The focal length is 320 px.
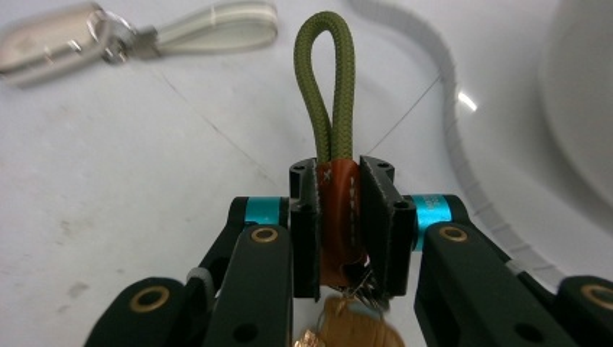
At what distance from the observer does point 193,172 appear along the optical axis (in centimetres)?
16.2

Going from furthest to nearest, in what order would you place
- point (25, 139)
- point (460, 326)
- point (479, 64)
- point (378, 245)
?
point (25, 139), point (479, 64), point (378, 245), point (460, 326)

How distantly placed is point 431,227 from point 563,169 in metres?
0.100

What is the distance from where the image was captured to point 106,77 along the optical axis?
0.191m

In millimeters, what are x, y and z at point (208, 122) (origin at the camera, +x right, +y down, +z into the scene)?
(-53, -28, 172)

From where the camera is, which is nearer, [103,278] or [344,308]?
[344,308]

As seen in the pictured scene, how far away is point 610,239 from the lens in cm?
12.0

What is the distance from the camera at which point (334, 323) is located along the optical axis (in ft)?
0.329

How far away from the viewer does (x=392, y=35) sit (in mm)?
182

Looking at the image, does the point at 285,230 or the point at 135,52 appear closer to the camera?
the point at 285,230

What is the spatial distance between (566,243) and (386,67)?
116mm

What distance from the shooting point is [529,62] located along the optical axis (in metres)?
0.151

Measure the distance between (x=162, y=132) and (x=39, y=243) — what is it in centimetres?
8.1

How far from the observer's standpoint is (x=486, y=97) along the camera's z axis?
14.7 centimetres

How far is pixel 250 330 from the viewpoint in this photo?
0.155ft

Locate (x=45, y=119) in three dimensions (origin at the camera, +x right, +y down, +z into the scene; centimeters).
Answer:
(-15.4, -3.2, 18.4)

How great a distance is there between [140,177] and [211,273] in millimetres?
116

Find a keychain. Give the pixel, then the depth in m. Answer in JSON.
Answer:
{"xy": [336, 210], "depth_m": 0.095}
